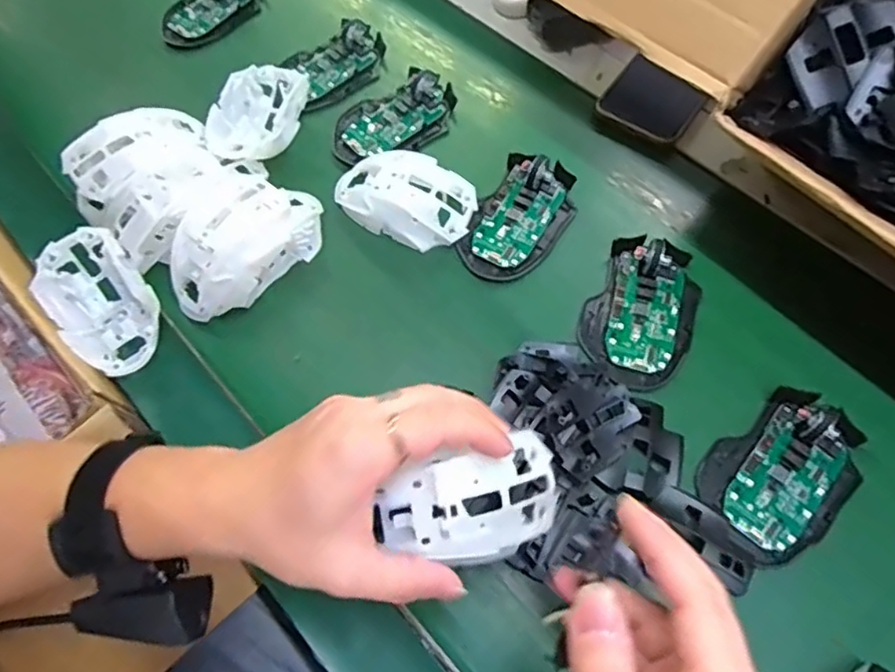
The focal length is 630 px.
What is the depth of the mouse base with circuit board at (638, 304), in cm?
43.8
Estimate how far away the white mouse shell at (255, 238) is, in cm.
46.8
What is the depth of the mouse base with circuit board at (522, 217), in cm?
48.2
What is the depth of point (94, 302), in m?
0.442
